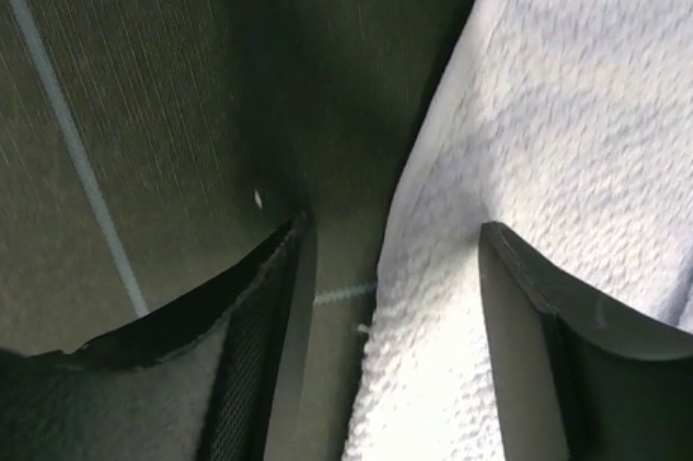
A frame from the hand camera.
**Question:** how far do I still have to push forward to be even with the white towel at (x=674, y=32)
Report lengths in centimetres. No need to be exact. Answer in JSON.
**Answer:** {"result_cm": 4}

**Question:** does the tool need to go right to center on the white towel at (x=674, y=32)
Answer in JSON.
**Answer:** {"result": true}

